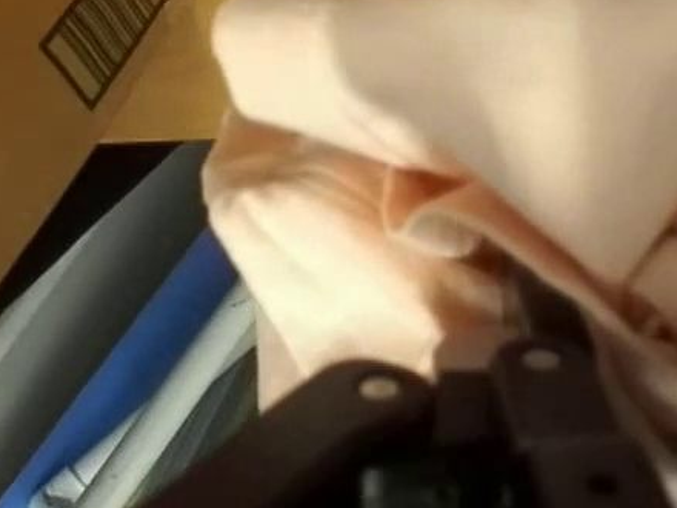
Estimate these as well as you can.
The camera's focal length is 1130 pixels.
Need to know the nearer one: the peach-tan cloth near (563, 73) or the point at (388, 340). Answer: peach-tan cloth near (563, 73)
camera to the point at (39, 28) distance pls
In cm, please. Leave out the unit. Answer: 47.7
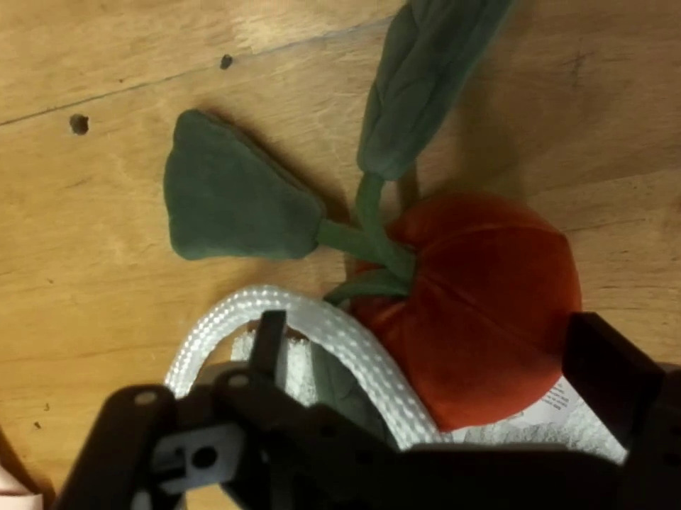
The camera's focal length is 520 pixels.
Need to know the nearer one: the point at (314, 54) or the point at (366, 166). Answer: point at (366, 166)
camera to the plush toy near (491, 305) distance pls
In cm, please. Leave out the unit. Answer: 16.0
